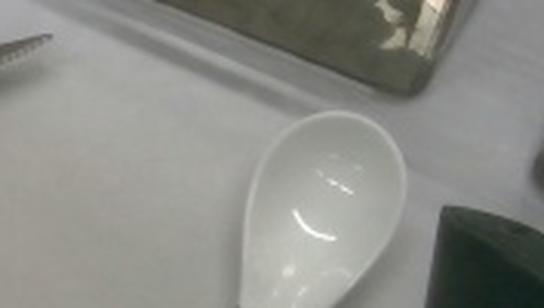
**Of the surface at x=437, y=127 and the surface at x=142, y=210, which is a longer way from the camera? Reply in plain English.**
The surface at x=437, y=127 is farther.

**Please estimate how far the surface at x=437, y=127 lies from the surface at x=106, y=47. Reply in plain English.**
I'd say 12.0 cm.

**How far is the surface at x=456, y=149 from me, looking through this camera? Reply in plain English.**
Estimated at 23.2 cm.

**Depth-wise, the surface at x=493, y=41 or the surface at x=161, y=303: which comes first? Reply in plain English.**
The surface at x=161, y=303 is nearer.

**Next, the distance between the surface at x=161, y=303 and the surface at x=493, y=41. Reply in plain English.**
I get 15.7 cm.

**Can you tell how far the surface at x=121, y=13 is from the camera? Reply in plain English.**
The camera is 26.1 cm from the surface at x=121, y=13.

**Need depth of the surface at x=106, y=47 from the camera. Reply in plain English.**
Looks like 24.8 cm.

